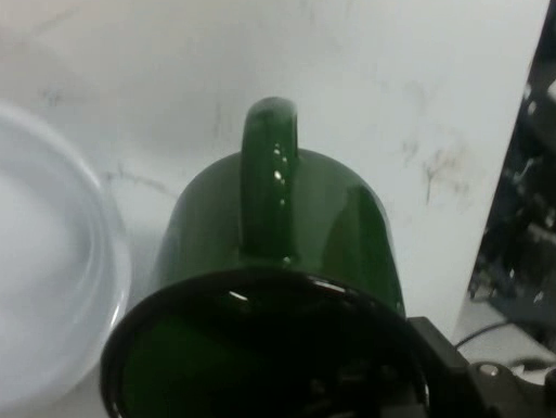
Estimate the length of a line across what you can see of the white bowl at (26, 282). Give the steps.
Physical size ≈ 12.0 cm
Edges: (46, 126), (46, 401)
Size in pixels = 401 - 126 = 275 px
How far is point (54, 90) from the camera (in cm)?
34.0
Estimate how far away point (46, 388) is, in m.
0.290
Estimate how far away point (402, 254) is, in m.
0.377
